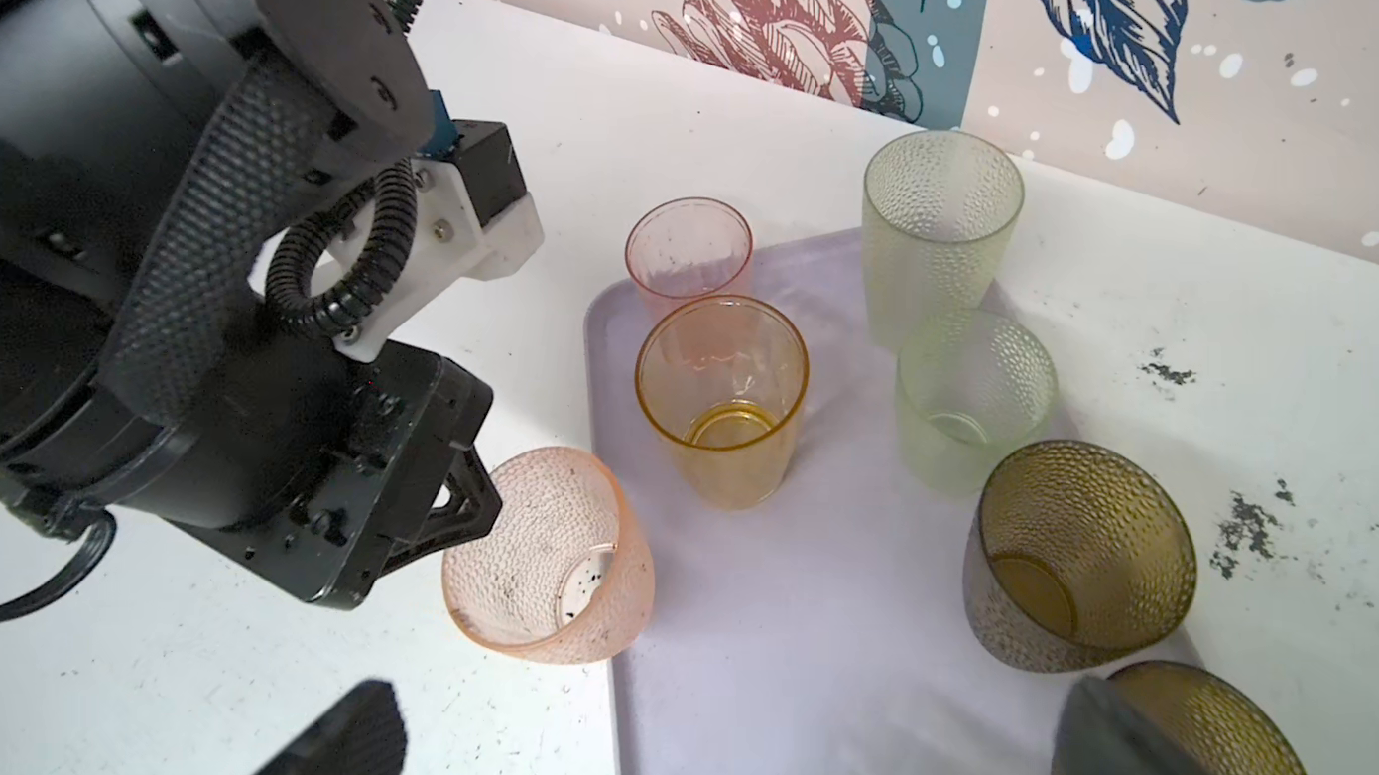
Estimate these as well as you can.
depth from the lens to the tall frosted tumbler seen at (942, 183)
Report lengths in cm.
38.8 centimetres

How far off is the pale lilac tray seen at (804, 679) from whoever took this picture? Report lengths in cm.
32.5 centimetres

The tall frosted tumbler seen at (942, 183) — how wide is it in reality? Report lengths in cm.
7.0 centimetres

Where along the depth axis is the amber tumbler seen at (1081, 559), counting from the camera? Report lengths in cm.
31.8 centimetres

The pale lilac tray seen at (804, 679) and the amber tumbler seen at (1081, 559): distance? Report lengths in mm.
143 millimetres

